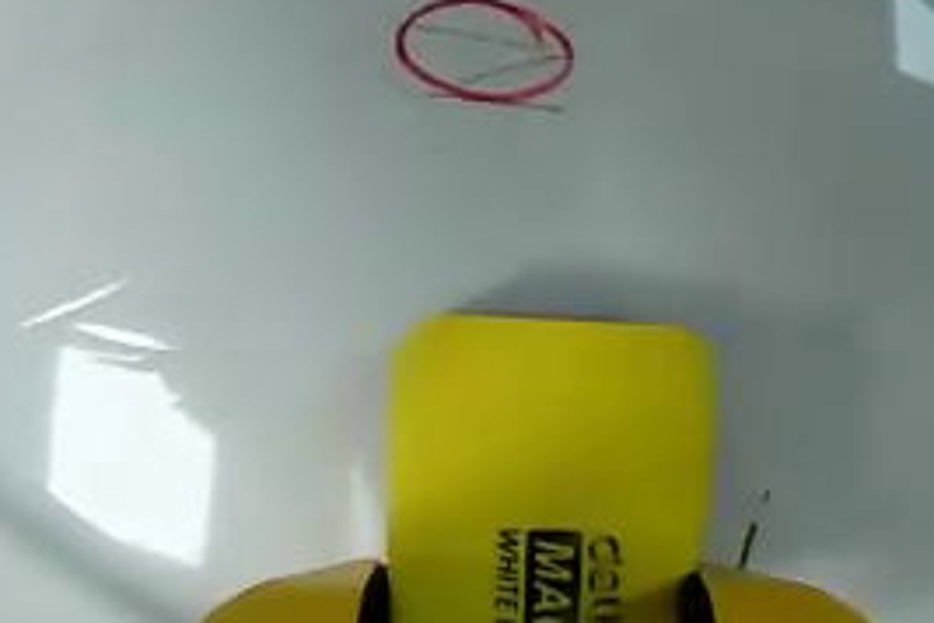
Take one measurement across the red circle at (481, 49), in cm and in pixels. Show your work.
Actual span ≈ 3.4 cm
Edge pixels: (397, 49), (571, 49)
Span in pixels = 571 − 397 = 174 px
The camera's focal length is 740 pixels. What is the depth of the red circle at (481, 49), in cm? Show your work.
Depth = focal length × actual span / span in pixels = 740 × 3.4 / 174 = 14.5 cm
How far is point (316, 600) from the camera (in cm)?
8.6
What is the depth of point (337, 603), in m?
0.086
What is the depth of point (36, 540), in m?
0.125
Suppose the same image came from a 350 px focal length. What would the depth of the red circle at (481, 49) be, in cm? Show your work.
Depth = focal length × actual span / span in pixels = 350 × 3.4 / 174 = 6.8 cm
